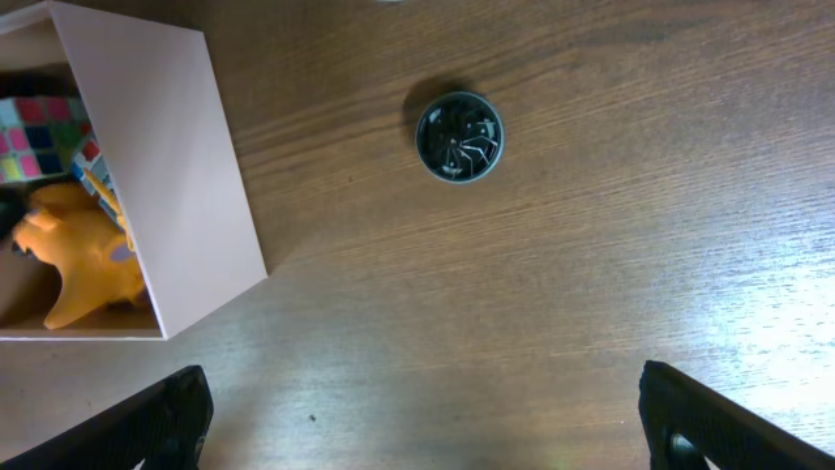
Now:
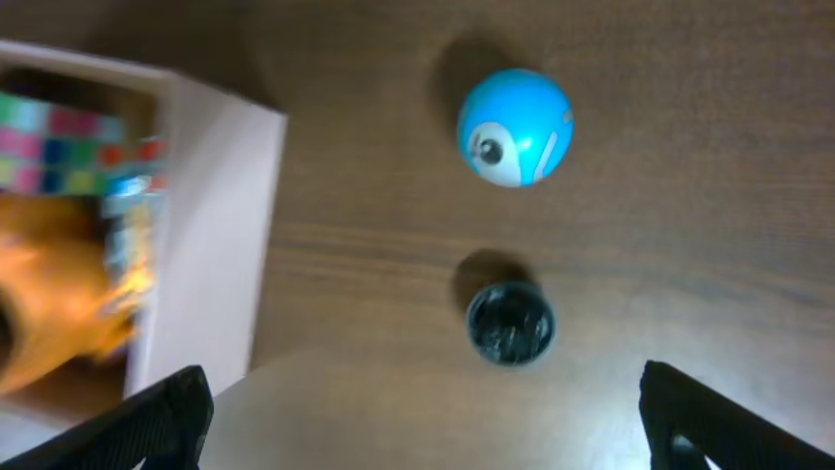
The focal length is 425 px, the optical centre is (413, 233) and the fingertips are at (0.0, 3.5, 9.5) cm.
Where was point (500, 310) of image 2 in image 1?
[443, 126]
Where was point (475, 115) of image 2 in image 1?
out of view
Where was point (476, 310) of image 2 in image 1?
[422, 135]
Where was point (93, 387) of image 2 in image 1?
[138, 316]
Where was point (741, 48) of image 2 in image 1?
out of view
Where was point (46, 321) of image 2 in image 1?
[79, 272]
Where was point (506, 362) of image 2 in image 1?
[465, 174]
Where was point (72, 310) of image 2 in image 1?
[94, 259]
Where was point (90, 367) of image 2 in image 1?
[128, 305]
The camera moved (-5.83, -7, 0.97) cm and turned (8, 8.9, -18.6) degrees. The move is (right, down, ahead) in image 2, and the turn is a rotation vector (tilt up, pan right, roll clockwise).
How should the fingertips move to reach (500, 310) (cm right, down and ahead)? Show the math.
Same point in image 1: (443, 126)
Lens distortion: small
Without the rotation = (443, 126) rotated by (-8, -8.9, 18.6) degrees = (400, 191)
Parallax in y = 191 - 310 = -119 px
Pixels from centre = 191 - 233 = -42 px
Depth = (focal length * move down - pixels from centre * move ahead) / parallax = (425 * (-7) - (-42) * 0.97) / (-119) = (-2975 - (-40.74)) / (-119) = -2934.26 / (-119) = 24.7 cm
Right of the camera = (x - centre x) * depth / focal length = (500 - 413) * 24.7 / 425 = 5.1 cm
Down from the camera = (y - centre y) * depth / focal length = (310 - 233) * 24.7 / 425 = 4.5 cm
From the fingertips = (right, down, depth) - fingertips = (5.1, 4.5, 24.7) - (0.0, 3.5, 9.5) = (5.1, 1.0, 15.2) cm
Would closing now pinch that exact spot? no
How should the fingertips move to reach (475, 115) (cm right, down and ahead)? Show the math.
Same point in image 1: out of view, so can't triangulate
Depth by eye ≈ 21.2 cm
Right of the camera = (x - centre x) * depth / focal length = (475 - 413) * 21.2 / 425 = 3.1 cm
Down from the camera = (y - centre y) * depth / focal length = (115 - 233) * 21.2 / 425 = -5.9 cm
From the fingertips = (right, down, depth) - fingertips = (3.1, -5.9, 21.2) - (0.0, 3.5, 9.5) = (3.1, -9.4, 11.7) cm
Would closing now pinch that exact spot? no
